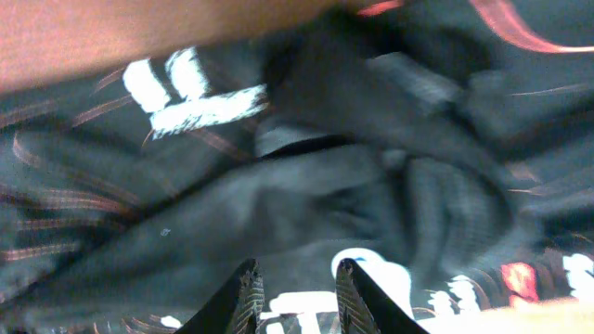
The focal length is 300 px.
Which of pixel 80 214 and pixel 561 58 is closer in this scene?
pixel 561 58

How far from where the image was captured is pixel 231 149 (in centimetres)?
13.0

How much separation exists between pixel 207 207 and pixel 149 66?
64mm

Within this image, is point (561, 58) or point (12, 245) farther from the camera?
point (12, 245)

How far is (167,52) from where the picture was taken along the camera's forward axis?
12.4 centimetres

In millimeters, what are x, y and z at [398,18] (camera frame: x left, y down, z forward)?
(-36, -55, 110)

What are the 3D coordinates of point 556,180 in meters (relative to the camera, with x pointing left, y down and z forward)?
(-0.114, 0.006, 0.132)

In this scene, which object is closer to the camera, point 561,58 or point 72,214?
point 561,58

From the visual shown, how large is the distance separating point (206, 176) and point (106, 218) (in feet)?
0.173

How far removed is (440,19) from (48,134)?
169mm

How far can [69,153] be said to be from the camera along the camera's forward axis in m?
0.132

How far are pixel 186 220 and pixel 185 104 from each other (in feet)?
0.165

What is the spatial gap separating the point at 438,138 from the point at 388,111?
0.025 metres

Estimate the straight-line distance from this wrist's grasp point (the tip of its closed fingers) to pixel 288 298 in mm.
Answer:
42

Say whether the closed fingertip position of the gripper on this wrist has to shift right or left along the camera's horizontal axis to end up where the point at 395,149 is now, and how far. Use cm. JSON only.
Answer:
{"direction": "right", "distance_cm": 4.2}

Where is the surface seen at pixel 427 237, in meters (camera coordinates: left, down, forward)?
(-0.058, 0.032, 0.135)

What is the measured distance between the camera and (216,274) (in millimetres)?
137

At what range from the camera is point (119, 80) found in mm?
128

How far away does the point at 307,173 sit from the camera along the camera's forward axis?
12.7 cm

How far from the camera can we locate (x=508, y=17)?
4.22 inches

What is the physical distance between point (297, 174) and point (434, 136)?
0.059 meters

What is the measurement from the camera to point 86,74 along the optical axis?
0.128 metres

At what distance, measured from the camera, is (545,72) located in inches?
4.53

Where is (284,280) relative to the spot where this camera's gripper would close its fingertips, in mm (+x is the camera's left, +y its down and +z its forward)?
(6, 15, 36)

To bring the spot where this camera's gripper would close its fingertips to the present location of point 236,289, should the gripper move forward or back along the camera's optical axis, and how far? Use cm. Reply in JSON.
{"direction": "back", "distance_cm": 2.3}
